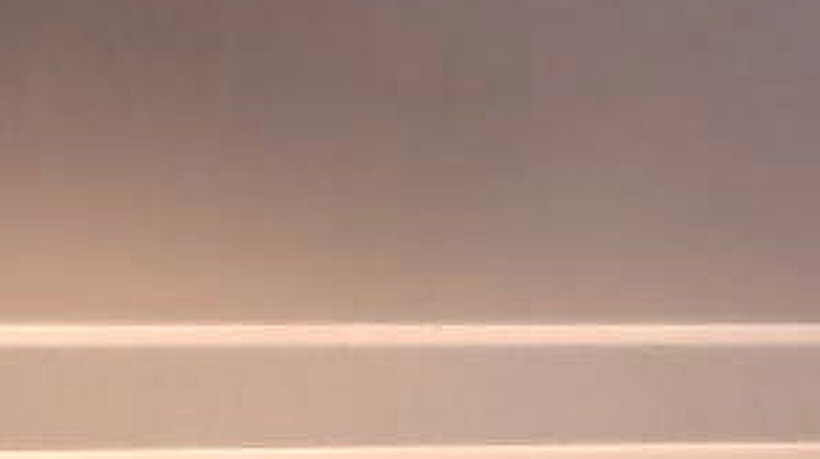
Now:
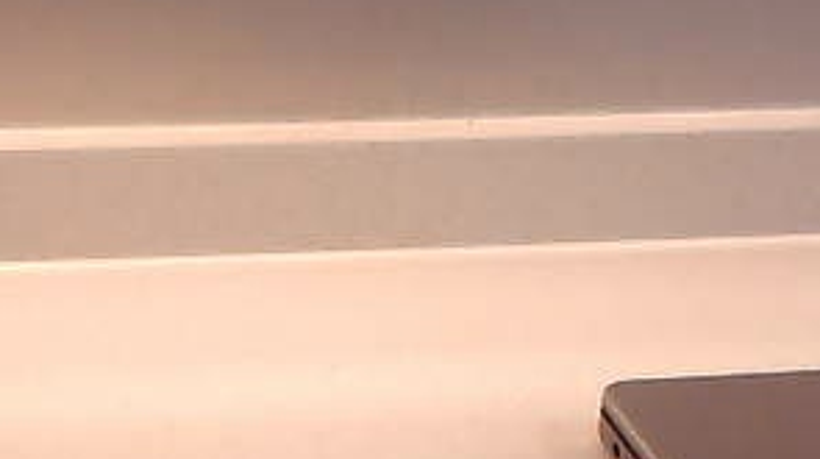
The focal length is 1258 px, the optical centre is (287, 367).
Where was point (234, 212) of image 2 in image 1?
[210, 408]
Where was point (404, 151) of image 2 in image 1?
[374, 355]
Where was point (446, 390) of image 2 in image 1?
out of view
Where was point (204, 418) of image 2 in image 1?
out of view
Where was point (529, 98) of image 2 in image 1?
[494, 307]
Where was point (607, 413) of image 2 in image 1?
out of view
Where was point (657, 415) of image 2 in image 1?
out of view
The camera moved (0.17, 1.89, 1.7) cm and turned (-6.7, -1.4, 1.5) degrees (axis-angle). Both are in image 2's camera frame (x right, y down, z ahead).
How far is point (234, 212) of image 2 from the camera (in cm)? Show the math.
In image 1: (210, 408)
Lens distortion: small
With the camera's turn undone = (210, 408) rotated by (6.7, 1.4, -1.5) degrees = (240, 262)
Disparity in y = 262 - 212 = 50 px
Pixels from centre = 262 - 367 = -105 px
Depth = (focal length · move down - pixels from centre · move ahead) / disparity = (1258 · 1.89 - (-105) · 1.7) / 50 = (2377.62 - (-178.5)) / 50 = 2556.12 / 50 = 51.1 cm
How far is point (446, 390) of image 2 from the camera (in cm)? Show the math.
In image 1: out of view, so can't triangulate
Depth ≈ 41.9 cm
